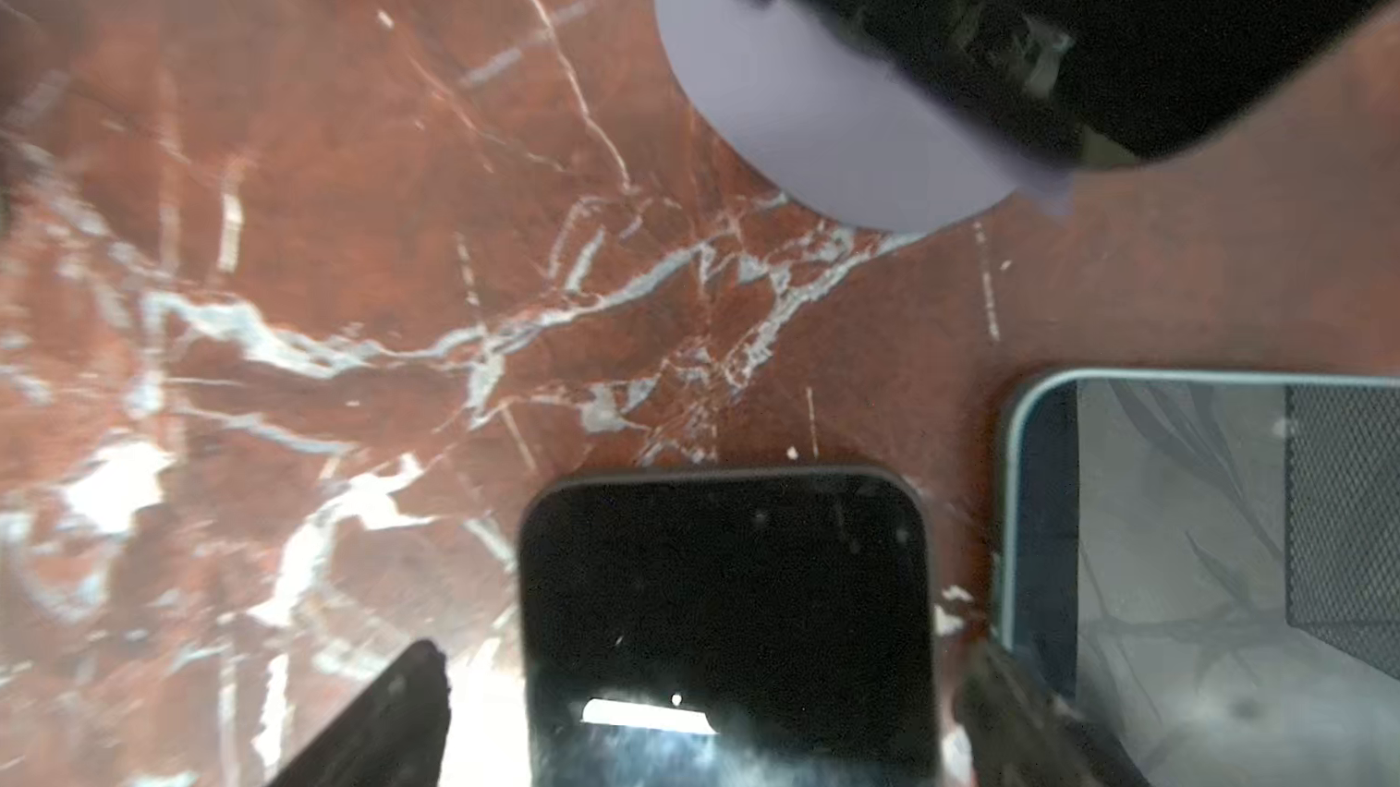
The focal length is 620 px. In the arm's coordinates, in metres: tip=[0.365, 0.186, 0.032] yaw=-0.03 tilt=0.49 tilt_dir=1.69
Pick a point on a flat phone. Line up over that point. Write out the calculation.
Flat phone: at (724, 573)
Where the gripper would land: (709, 631)
Gap right in the picture ≈ 0.003 m
Gap up in the picture ≈ 0.010 m
Picture right, in the arm's axes = (cos(yaw), sin(yaw)) = (cos(-0.03), sin(-0.03)) = (1.000, -0.030)
Picture up, in the arm's axes = (-sin(yaw), cos(yaw)) = (0.030, 1.000)
Move = gap right × picture right + gap up × picture up = 0.003 × (1.000, -0.030) + 0.010 × (0.030, 1.000) = (0.003, 0.010) m
Target = tip + move = (0.365, 0.186) + (0.003, 0.010) = (0.368, 0.196) m
Length of the move = √(0.003² + 0.010²) = 0.010 m
Already lined up (within 0.02 m)? 0.010 < 0.02, so yes
